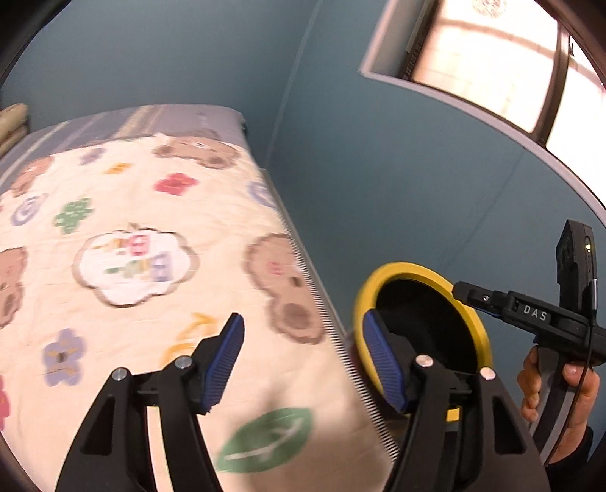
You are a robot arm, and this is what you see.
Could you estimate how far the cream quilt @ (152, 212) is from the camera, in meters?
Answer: Somewhere near 0.327 meters.
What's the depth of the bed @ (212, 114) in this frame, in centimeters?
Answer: That's 101.0 centimeters.
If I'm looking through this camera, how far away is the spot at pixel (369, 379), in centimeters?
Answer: Depth: 25.0 centimeters.
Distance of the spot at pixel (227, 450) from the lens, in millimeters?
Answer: About 145 millimeters from the camera.
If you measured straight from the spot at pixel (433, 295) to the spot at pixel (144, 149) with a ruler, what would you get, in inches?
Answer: Roughly 28.9 inches.
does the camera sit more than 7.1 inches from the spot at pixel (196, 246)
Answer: yes
